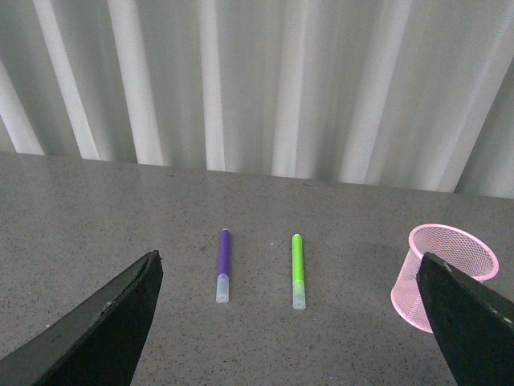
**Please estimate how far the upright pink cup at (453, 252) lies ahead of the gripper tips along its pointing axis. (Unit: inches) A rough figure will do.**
9 in.

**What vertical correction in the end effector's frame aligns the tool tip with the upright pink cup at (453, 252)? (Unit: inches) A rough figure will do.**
Down: 7 in.

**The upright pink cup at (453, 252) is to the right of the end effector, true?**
Yes.

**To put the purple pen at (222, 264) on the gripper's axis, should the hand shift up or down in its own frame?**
Down.

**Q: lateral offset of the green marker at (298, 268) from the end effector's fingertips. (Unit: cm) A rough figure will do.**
Right: 5 cm.

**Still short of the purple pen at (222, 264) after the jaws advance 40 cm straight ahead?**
No.

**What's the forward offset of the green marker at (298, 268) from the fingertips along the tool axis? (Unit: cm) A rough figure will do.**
25 cm.

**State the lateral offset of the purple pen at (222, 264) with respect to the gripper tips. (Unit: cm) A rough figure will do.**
Left: 6 cm.

